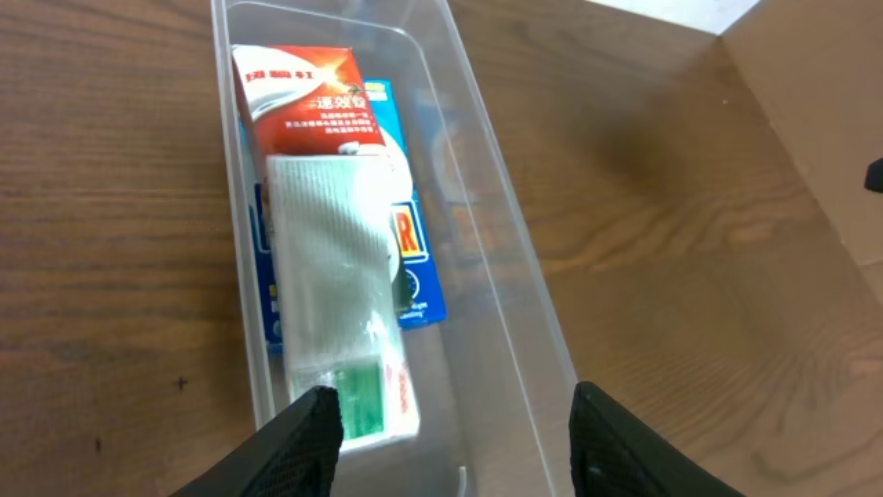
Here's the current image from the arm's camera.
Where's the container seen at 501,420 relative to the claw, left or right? right
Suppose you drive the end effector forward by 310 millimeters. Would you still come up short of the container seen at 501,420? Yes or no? No.
